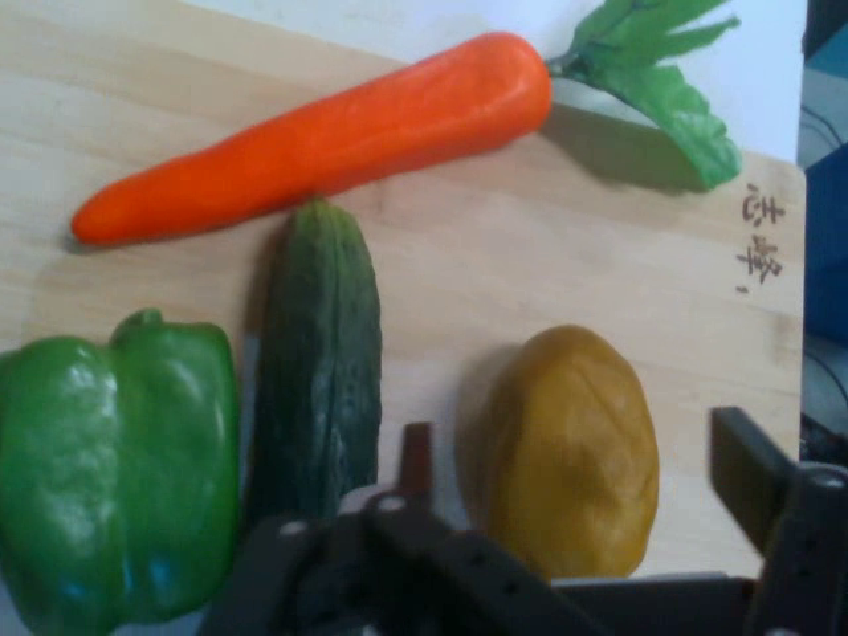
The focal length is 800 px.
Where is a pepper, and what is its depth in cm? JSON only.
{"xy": [119, 431], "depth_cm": 20.5}
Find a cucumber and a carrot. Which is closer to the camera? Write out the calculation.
Cucumber: pixel (316, 423), depth ≈ 23.8 cm
Carrot: pixel (475, 96), depth ≈ 28.5 cm
Comparison: 23.8 < 28.5
Answer: cucumber
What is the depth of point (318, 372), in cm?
24.2
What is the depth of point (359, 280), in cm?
26.0
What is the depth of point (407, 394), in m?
0.287
